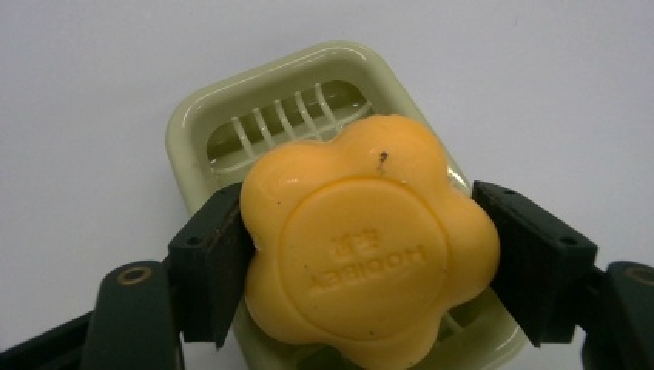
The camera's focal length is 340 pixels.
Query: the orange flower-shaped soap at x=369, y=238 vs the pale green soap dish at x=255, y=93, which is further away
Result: The pale green soap dish is further.
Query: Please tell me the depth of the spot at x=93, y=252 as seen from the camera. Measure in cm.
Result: That's 12.9 centimeters.
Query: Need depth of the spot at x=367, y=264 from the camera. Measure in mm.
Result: 69 millimeters, roughly.
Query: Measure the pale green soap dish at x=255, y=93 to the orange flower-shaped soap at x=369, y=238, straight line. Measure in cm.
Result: About 7.9 centimeters apart.
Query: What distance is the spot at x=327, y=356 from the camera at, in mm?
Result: Estimated at 100 millimeters.
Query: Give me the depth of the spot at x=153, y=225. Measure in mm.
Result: The spot at x=153, y=225 sits about 133 millimeters away.
